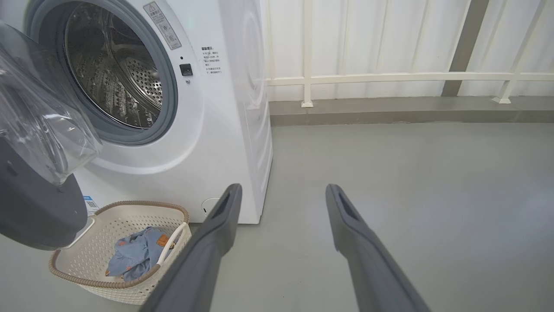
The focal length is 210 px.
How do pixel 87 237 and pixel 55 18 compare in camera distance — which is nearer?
pixel 55 18

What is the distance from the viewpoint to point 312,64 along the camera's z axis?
1214 millimetres

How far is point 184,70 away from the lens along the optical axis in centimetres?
41.3

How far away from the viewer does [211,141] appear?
1.557 ft

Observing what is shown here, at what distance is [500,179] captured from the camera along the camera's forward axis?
71.6 cm

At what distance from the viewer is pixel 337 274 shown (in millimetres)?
503

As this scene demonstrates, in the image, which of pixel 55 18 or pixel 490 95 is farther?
pixel 490 95

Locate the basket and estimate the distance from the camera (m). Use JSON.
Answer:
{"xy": [86, 243], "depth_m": 0.518}

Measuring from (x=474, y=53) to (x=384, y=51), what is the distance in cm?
46.7

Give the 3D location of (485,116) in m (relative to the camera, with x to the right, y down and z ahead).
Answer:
(1.085, -0.201, 1.065)

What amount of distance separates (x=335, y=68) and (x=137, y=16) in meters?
1.053

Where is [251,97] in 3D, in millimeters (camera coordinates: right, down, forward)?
(-61, -147, 549)

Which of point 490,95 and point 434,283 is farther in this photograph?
point 490,95

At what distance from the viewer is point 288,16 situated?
1088mm

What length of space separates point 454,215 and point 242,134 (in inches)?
25.85

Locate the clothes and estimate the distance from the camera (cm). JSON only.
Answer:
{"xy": [134, 253], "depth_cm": 46.6}

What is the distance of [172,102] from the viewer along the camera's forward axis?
1.463ft

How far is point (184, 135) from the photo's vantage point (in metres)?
0.492

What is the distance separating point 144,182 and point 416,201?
80.7 centimetres
